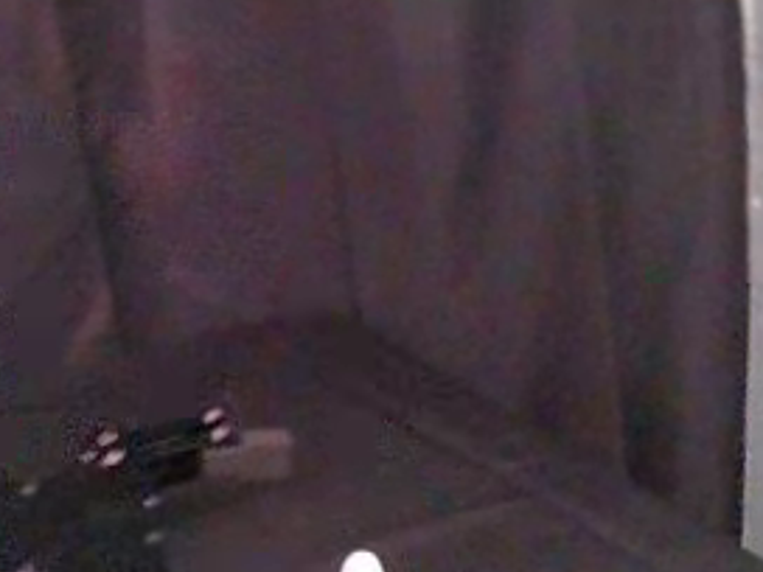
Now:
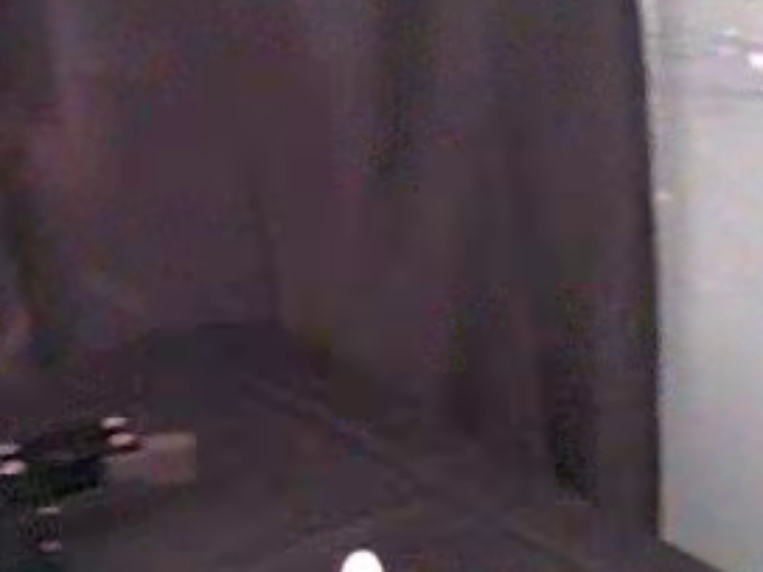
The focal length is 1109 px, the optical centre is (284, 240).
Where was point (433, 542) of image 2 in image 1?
[515, 545]
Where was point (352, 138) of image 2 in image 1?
[439, 134]
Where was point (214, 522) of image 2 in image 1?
[297, 516]
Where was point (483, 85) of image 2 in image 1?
[575, 84]
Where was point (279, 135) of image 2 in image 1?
[366, 130]
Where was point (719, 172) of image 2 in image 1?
out of view
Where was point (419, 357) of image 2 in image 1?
[499, 356]
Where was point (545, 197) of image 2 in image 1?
[634, 199]
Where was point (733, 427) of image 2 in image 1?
out of view
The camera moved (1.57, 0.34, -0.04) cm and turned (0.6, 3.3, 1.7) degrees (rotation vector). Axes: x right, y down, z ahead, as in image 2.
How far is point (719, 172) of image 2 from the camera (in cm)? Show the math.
In image 1: out of view, so can't triangulate
Depth by eye ≈ 81.2 cm
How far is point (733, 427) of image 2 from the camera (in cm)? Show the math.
In image 1: out of view, so can't triangulate
Depth by eye ≈ 86.4 cm
